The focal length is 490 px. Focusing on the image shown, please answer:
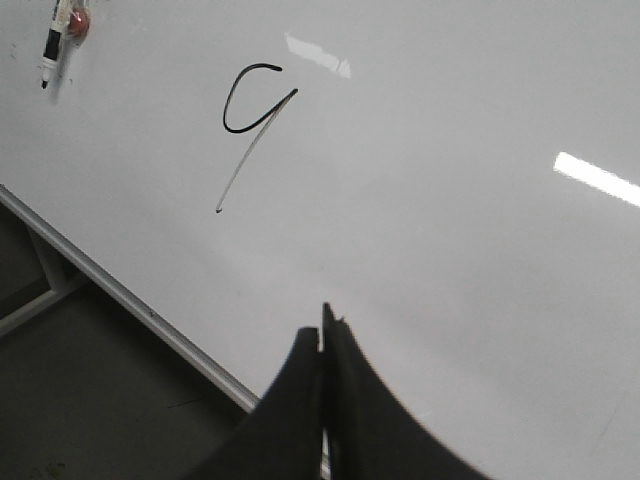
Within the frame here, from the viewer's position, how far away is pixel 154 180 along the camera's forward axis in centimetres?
47.7

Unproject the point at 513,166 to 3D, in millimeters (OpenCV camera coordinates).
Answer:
(129, -41, 325)

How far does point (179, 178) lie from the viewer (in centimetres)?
46.2

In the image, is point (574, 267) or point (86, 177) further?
point (86, 177)

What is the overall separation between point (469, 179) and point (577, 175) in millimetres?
65

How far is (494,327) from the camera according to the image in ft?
1.089

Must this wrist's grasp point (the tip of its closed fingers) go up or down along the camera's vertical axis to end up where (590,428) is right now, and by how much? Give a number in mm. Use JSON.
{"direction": "down", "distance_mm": 91}

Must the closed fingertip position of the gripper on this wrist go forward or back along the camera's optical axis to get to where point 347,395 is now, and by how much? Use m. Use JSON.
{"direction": "back", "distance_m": 0.035}

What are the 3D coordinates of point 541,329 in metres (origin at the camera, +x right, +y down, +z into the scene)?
(0.144, 0.065, 0.318)

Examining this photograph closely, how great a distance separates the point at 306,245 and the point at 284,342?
0.086m

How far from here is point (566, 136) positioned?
311 millimetres

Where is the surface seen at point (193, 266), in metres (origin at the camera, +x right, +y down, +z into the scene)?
(-0.115, 0.036, 0.461)

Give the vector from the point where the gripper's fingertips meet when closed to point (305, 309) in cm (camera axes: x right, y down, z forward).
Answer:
(-1.2, 3.5, 28.9)

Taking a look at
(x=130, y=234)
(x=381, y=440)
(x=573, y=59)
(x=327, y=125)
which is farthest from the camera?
(x=130, y=234)

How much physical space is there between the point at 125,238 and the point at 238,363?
176 millimetres

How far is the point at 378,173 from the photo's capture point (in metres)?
0.371

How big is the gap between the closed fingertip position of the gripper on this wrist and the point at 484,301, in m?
0.245

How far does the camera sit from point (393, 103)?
36.3 cm

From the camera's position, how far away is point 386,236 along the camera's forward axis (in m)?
0.369

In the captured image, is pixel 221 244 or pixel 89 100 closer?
pixel 221 244

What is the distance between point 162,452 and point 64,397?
0.852 feet

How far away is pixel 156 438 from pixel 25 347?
395mm

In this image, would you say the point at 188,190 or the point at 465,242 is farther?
the point at 188,190

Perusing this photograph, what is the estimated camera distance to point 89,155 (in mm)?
514

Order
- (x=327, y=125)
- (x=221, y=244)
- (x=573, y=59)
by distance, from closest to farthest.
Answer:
(x=573, y=59) < (x=327, y=125) < (x=221, y=244)

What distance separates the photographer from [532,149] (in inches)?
12.59

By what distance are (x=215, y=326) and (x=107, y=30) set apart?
12.13 inches
